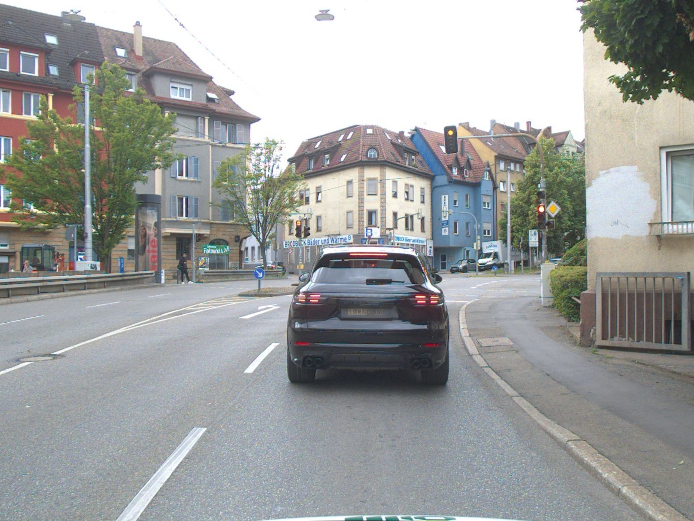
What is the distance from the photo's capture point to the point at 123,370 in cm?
961

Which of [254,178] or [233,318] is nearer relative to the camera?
[233,318]

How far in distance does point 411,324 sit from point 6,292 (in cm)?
1959

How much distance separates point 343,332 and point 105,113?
29209 millimetres

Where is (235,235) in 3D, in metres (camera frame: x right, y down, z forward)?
(-9.89, -2.09, 62.62)

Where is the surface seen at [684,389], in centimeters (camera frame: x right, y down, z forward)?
(353, 128, 724)

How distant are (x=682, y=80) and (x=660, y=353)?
5.02 meters

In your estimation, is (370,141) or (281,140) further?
(370,141)

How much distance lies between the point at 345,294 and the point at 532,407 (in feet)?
7.55

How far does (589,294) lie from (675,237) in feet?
4.98

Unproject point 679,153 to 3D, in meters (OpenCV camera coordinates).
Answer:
(5.14, -1.57, 10.68)

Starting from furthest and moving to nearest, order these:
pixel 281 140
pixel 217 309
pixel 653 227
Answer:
pixel 281 140, pixel 217 309, pixel 653 227

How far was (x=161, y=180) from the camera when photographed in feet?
192

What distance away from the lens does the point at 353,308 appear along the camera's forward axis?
7773 millimetres

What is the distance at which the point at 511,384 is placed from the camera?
858cm

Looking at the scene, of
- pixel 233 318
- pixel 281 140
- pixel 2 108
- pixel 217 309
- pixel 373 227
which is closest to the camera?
pixel 233 318

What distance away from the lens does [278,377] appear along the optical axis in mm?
9086

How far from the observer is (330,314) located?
25.6 ft

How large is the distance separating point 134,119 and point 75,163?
425 centimetres

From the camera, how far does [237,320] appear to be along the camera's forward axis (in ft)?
54.4

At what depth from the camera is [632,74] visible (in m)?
6.70

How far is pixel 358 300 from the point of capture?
25.3 ft

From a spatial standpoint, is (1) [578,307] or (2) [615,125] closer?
(2) [615,125]
